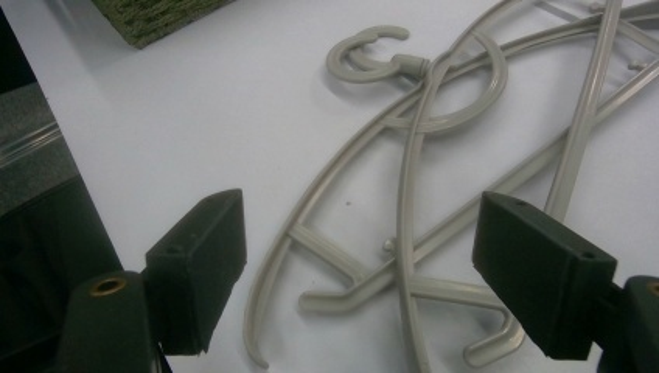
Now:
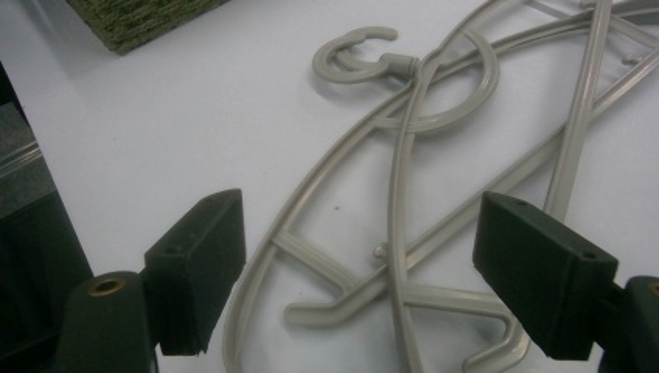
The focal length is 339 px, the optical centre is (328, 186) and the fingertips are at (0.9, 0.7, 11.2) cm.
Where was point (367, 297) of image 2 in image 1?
[376, 288]
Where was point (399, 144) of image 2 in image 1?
[409, 144]
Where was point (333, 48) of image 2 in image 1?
[346, 47]
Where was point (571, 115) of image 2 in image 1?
[575, 119]
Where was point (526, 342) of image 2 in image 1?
[522, 332]
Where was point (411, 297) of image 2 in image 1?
[417, 289]
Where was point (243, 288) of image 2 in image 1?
[261, 276]
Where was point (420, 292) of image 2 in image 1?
[426, 284]
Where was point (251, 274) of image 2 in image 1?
[268, 263]
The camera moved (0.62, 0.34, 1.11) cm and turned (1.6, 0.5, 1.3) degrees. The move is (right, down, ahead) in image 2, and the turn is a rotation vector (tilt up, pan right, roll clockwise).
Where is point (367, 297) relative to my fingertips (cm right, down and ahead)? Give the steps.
Same point in image 1: (376, 288)
Lens distortion: small
Corrected for the turn = (376, 288) rotated by (-1.6, -0.5, -1.3) degrees = (376, 297)
Shift in x = 376 − 367 = 9 px, too small to triangulate
Depth by eye ≈ 16.8 cm
Right of the camera = (x − centre x) × depth ÷ focal length = (367 − 328) × 16.8 ÷ 339 = 1.9 cm
Down from the camera = (y − centre y) × depth ÷ focal length = (297 − 186) × 16.8 ÷ 339 = 5.5 cm
From the fingertips = (right, down, depth) − fingertips = (1.9, 5.5, 16.8) − (0.9, 0.7, 11.2) = (1.0, 4.8, 5.6) cm
Would closing now pinch that exact spot? no
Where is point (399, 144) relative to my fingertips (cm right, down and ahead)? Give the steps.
Same point in image 1: (409, 144)
Lens distortion: small
Corrected for the turn = (409, 144) rotated by (-1.6, -0.5, -1.3) degrees = (405, 152)
Shift in y = 152 − 144 = 8 px, too small to triangulate
Depth by eye ≈ 21.5 cm
Right of the camera = (x − centre x) × depth ÷ focal length = (399 − 328) × 21.5 ÷ 339 = 4.5 cm
Down from the camera = (y − centre y) × depth ÷ focal length = (144 − 186) × 21.5 ÷ 339 = -2.7 cm
From the fingertips = (right, down, depth) − fingertips = (4.5, -2.7, 21.5) − (0.9, 0.7, 11.2) = (3.6, -3.4, 10.3) cm
Would closing now pinch that exact spot? no
